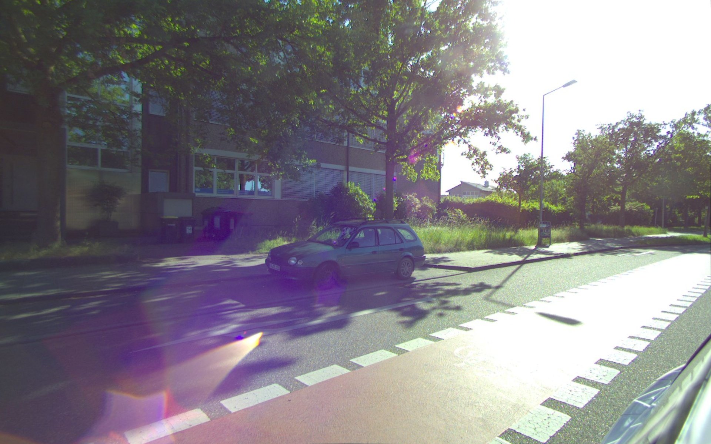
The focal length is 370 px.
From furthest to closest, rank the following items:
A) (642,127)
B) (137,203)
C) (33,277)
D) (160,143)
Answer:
1. (642,127)
2. (160,143)
3. (137,203)
4. (33,277)

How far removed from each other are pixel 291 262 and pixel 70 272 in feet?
15.9

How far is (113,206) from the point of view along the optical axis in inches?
647

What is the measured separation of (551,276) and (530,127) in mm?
9357

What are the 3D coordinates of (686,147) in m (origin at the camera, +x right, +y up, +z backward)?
(28.12, 5.65, -30.80)

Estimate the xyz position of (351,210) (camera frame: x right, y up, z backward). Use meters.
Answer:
(0.06, 0.33, -17.60)

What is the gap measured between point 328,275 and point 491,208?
76.2ft

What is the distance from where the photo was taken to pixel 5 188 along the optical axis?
14.7 m

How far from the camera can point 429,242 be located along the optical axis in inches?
597

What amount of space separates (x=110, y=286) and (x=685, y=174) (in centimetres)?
4276

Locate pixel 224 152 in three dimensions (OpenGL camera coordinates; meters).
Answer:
(-6.75, 3.34, -19.75)

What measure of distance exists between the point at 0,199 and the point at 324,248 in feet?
49.8

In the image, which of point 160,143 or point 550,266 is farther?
point 160,143

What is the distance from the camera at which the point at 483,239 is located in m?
17.3

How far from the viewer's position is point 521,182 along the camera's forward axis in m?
23.0

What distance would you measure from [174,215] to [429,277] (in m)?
10.3

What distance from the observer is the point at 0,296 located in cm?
599

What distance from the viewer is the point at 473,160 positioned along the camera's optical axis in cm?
1905

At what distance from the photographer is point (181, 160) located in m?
18.4

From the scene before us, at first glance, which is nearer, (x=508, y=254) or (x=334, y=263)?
(x=334, y=263)

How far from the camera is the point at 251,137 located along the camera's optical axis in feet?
35.6

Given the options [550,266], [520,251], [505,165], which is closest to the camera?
[550,266]

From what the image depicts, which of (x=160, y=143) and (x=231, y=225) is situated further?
(x=160, y=143)
